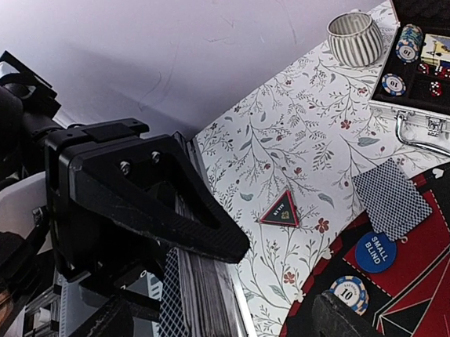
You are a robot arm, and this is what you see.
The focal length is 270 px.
(1) After a quarter turn clockwise, is the striped cup at x=355, y=38 above or below the black triangular marker at x=282, y=215?
Solution: below
(2) If this photo were turned upside down, would the blue button at x=375, y=251 show up to the left or right of the black triangular marker at x=282, y=215?
Solution: left
(3) After mirroring the image top-to-bottom, on which side of the gripper, right or left, would the blue button at x=375, y=251 sit?
Solution: right
(4) To move the striped cup at x=355, y=38 farther from the frame's centre, would a right or left pan of the camera help?
Solution: left
